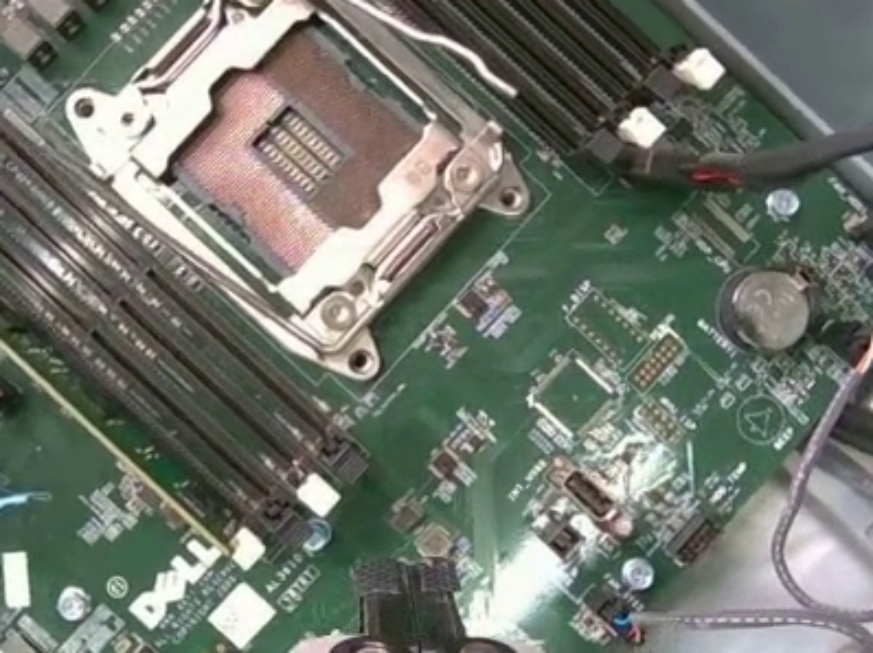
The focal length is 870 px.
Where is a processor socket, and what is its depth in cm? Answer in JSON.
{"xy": [288, 143], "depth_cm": 21.7}
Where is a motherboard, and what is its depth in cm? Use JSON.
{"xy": [161, 255], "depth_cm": 21.6}
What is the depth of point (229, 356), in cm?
21.2
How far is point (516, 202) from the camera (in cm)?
22.0
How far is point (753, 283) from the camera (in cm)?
21.5
